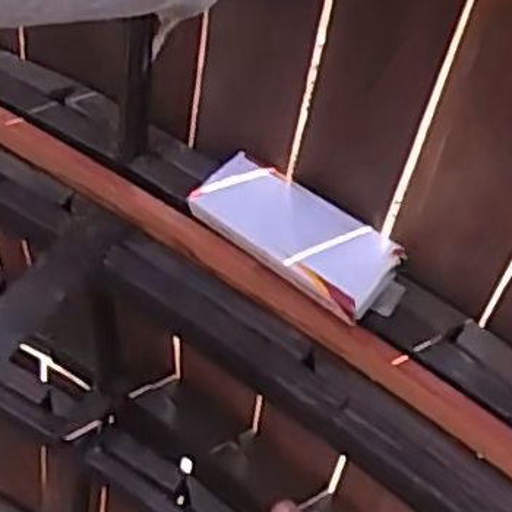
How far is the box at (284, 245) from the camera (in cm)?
53.8
